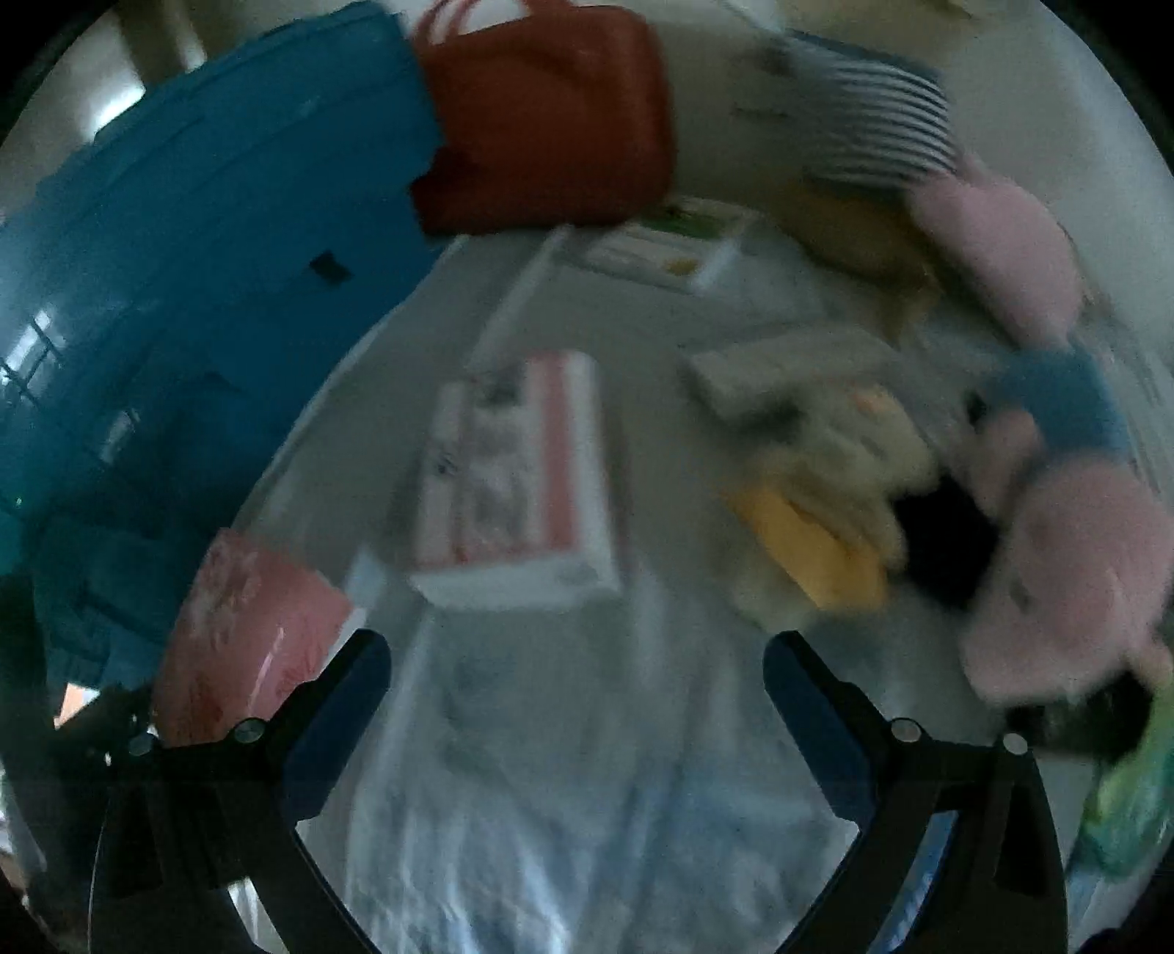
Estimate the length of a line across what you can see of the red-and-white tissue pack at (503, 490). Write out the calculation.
Actual span ≈ 11.6 cm
Opposite edges: (490, 376), (518, 609)
Span in the image = √((518 − 490)² + (609 − 376)²) = 235 px
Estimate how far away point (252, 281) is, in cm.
20.6
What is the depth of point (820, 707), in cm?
7.7
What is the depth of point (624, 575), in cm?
20.9
